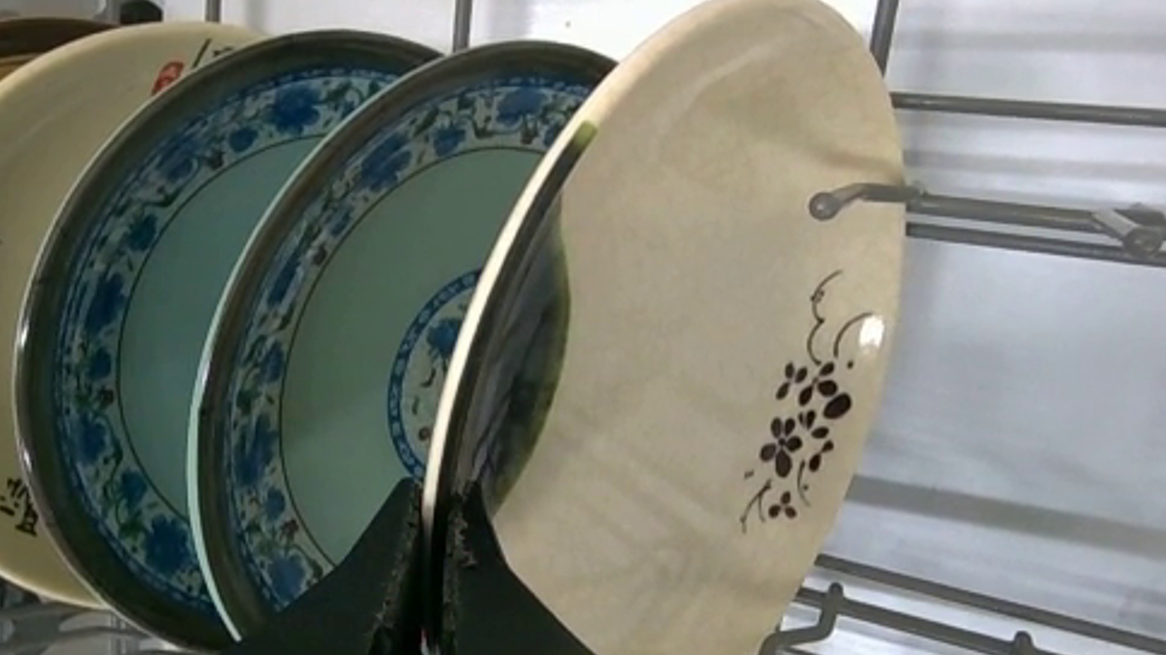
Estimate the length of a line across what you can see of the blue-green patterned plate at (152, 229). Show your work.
Actual span ≈ 11.9 cm
Edges: (87, 580), (276, 39)
Span in the image = sqrt((276 - 87)^2 + (580 - 39)^2) = 573 px
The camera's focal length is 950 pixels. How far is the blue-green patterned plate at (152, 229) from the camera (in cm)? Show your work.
Distance from the camera = focal length * actual span / span in the image = 950 * 11.9 / 573 = 19.7 cm
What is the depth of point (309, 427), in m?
0.190
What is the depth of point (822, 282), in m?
0.212
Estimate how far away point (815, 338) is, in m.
0.218
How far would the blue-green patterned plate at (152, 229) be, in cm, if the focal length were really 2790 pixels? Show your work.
Distance from the camera = focal length * actual span / span in the image = 2790 * 11.9 / 573 = 57.9 cm
